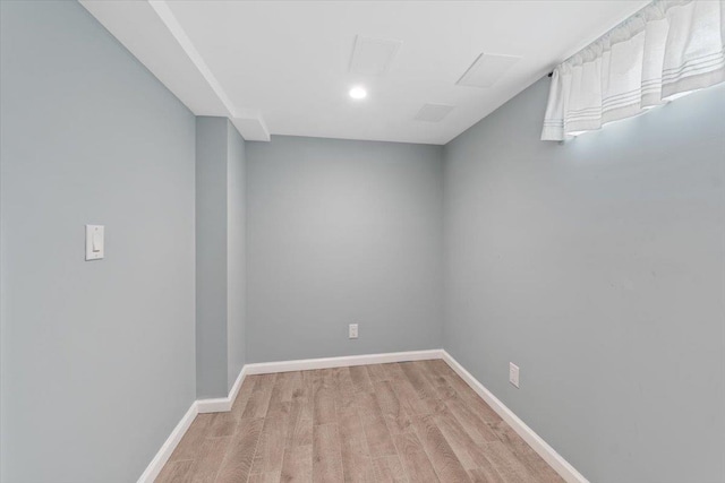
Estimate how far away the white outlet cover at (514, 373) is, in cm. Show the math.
Endpoints: (514, 363), (514, 386)
Actual span ≈ 15.8 cm
Span in pixels = 386 - 363 = 23 px
Focal length ≈ 300 px
Distance from the camera = focal length · actual span / span in pixels = 300 · 15.8 / 23 = 206.1 cm
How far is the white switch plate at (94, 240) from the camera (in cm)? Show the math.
Endpoints: (95, 224), (94, 260)
Actual span ≈ 14.1 cm
Span in pixels = √((95 - 94)² + (260 - 224)²) = 36 px
Distance from the camera = focal length · actual span / span in pixels = 300 · 14.1 / 36 = 117.5 cm
